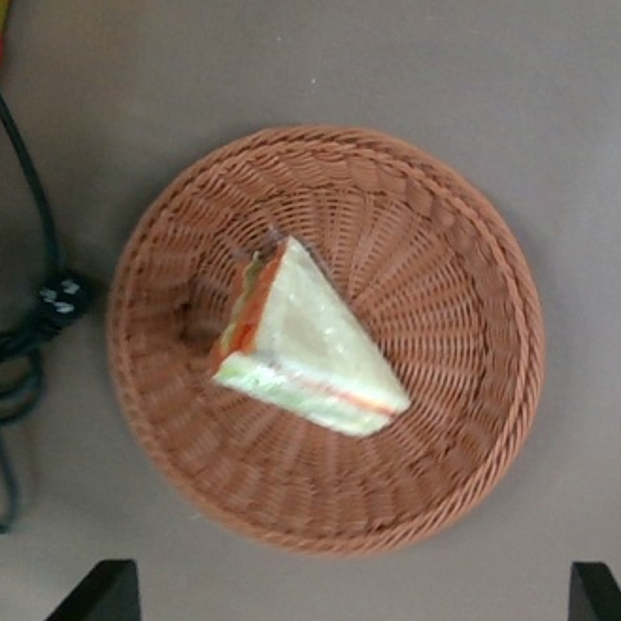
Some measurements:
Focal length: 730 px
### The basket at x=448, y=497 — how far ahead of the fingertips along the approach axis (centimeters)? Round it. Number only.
33

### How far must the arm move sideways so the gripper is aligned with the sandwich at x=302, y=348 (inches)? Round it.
left: 2

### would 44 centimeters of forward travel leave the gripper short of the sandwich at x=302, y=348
No.

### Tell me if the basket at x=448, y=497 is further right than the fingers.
Yes.

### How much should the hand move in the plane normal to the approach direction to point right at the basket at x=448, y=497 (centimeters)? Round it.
right: 4 and down: 11

